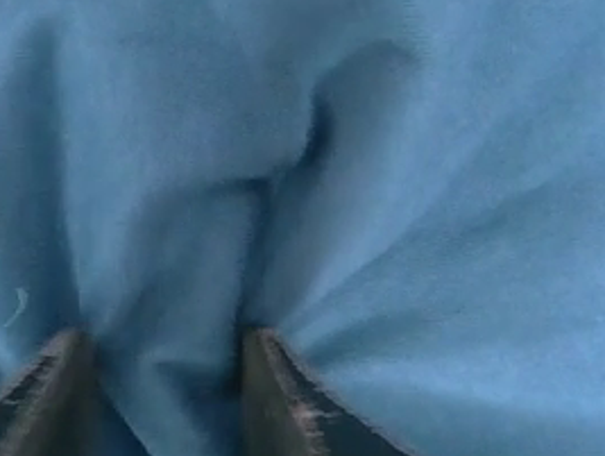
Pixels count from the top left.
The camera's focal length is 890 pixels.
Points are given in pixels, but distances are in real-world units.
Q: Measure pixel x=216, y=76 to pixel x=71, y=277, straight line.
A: ~4.0cm
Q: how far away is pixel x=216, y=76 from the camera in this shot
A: It's about 13.1cm away.
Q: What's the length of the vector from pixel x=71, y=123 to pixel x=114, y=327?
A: approx 3.3cm
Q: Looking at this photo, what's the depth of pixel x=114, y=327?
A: 14.0cm, roughly.
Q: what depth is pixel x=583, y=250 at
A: 14.0cm from the camera.
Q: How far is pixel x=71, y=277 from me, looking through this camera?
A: Its depth is about 13.9cm.
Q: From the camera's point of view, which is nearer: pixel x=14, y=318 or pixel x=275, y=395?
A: It's pixel x=275, y=395.
